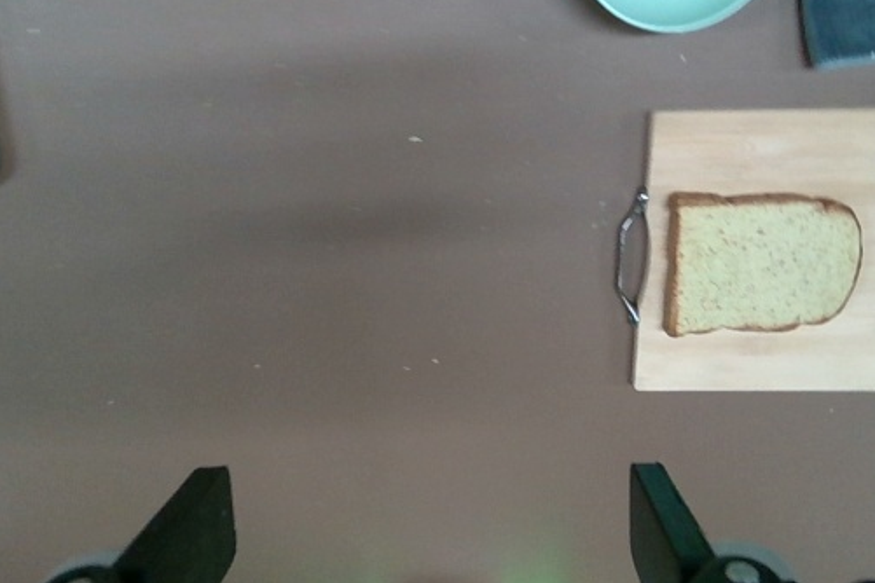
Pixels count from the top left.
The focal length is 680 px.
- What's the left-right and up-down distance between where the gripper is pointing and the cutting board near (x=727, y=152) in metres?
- To point right at the cutting board, I need to shift 0.200 metres to the right and 0.077 metres up.
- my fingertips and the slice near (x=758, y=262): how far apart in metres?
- The distance separating the slice near (x=758, y=262) from the fingertips is 0.433 metres.
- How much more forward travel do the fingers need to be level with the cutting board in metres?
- Ignoring sideways offset, the cutting board is ahead of the fingertips along the gripper's axis by 0.348 metres.
